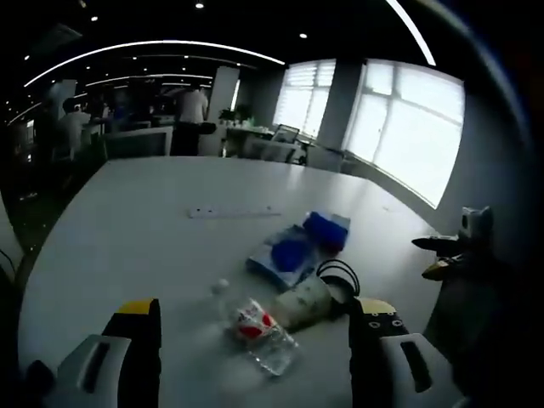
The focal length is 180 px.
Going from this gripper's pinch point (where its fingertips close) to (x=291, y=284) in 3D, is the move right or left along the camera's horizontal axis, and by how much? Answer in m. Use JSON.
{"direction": "right", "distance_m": 0.057}

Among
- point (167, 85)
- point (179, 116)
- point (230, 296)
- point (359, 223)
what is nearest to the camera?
point (230, 296)

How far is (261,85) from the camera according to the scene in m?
4.66

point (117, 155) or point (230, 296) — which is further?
point (117, 155)

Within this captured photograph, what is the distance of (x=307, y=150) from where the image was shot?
4.534 feet

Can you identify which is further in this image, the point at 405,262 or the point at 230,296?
the point at 405,262

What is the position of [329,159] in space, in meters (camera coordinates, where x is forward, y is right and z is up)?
(1.522, 0.614, 0.527)

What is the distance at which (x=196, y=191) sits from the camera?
58.3 cm

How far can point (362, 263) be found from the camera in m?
0.43

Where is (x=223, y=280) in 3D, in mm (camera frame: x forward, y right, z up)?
(319, -74, -118)

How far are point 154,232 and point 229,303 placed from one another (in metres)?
0.26

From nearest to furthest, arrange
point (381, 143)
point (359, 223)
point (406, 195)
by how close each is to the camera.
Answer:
point (359, 223), point (406, 195), point (381, 143)

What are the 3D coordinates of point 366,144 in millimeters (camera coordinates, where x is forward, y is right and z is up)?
(2275, 1601, 1116)

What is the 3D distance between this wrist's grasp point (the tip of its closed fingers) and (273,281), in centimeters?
23.2

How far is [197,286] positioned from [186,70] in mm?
6349

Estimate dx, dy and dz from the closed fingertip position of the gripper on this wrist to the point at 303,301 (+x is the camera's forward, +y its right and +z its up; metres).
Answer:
(0.129, 0.065, -0.080)

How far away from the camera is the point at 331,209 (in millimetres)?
660

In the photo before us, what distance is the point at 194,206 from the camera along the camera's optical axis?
1.653 ft

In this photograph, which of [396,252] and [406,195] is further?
[406,195]

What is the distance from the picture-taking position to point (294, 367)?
199 millimetres

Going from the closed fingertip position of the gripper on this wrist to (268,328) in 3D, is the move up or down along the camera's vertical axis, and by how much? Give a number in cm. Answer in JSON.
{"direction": "down", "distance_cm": 9.8}

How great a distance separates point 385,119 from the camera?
1861mm

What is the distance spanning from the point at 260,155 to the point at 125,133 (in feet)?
2.86

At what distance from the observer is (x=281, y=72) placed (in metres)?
3.78

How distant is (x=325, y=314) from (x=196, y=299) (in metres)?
0.24

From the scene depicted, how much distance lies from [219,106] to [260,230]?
5.66 m

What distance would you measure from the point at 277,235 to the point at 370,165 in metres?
2.51
